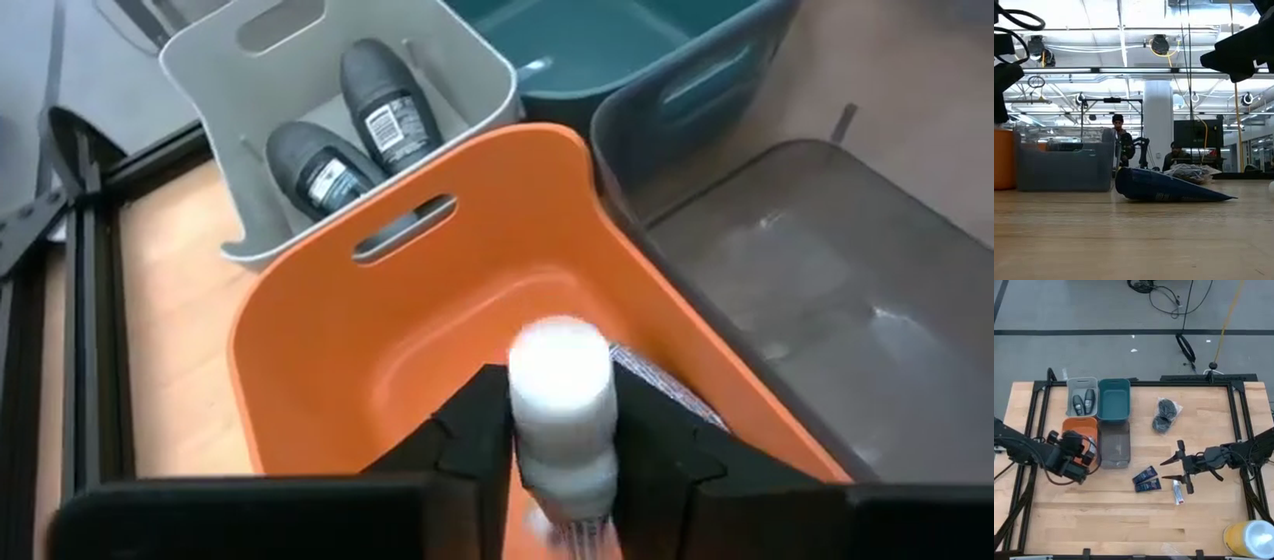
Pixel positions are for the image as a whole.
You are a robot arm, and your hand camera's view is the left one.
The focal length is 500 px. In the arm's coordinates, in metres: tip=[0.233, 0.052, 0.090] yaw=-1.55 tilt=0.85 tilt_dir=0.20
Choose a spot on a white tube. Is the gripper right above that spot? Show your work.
White tube: pixel (561, 387)
Spot straight below the gripper: (548, 372)
Offset right in the image: about 0.006 m
Offset up in the image: about -0.012 m
Image right, in the arm's axes = (cos(yaw), sin(yaw)) = (cos(-1.55), sin(-1.55)) = (0.021, -1.000)
Image up, in the arm's axes = (-sin(yaw), cos(yaw)) = (1.000, 0.021)
Move = offset right * image right + offset up * image up = 0.006 * (0.021, -1.000) + (-0.012) * (1.000, 0.021) = (-0.012, -0.006) m
Goal = tip + move = (0.233, 0.052) + (-0.012, -0.006) = (0.221, 0.046) m
Distance to move = sqrt((-0.012)^2 + (-0.006)^2) = 0.013 m
Lined up (within 0.02 m)? 0.013 < 0.02, so yes
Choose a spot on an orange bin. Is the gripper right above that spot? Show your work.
Orange bin: pixel (373, 358)
Spot straight below the gripper: (548, 372)
Offset right in the image: about -0.088 m
Offset up in the image: about 0.041 m
Image right, in the arm's axes = (cos(yaw), sin(yaw)) = (cos(-1.55), sin(-1.55)) = (0.021, -1.000)
Image up, in the arm's axes = (-sin(yaw), cos(yaw)) = (1.000, 0.021)
Move = offset right * image right + offset up * image up = -0.088 * (0.021, -1.000) + 0.041 * (1.000, 0.021) = (0.039, 0.089) m
Goal = tip + move = (0.233, 0.052) + (0.039, 0.089) = (0.272, 0.141) m
Distance to move = sqrt(0.039^2 + 0.089^2) = 0.097 m
Lined up (within 0.02 m)? 0.097 >= 0.02, so no
